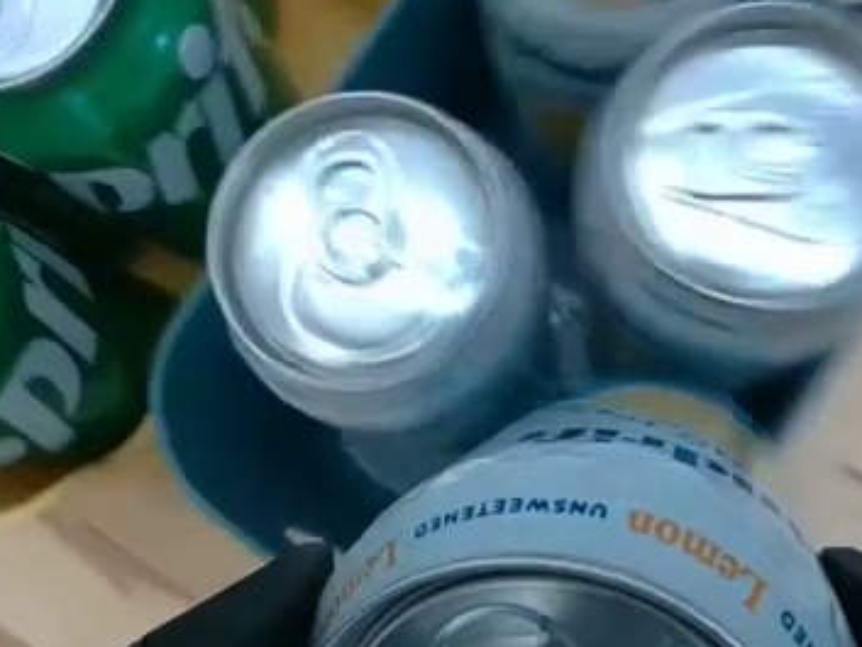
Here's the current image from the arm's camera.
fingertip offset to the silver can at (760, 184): 35 millimetres right; 48 millimetres up; 48 millimetres forward
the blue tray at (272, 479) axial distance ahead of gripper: 95 millimetres
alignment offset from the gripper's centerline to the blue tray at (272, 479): 70 millimetres left; 28 millimetres down
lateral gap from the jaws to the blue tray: 70 millimetres left
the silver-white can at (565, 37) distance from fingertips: 112 millimetres
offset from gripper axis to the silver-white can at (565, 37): 3 millimetres right; 75 millimetres up
